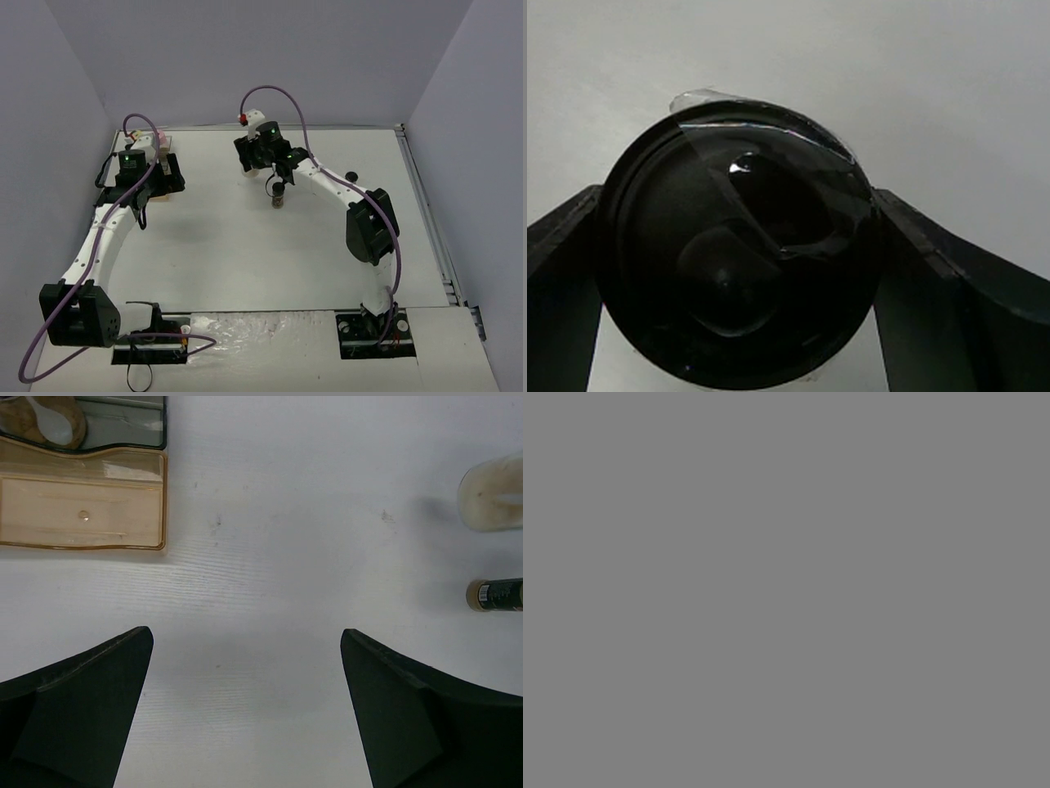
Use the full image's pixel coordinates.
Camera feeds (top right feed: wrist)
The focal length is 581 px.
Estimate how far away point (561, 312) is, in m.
0.104
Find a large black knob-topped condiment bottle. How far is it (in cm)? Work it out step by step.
Pixel: (739, 263)
Edges: (734, 388), (742, 102)
Size in the image = sqrt((742 - 734)**2 + (388 - 102)**2) = 286 px
Physical size ~ 6.0 cm
Depth = focal length * physical size / size in the image = 581 * 6.0 / 286 = 12.2 cm
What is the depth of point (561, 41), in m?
0.325
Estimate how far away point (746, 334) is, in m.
0.117
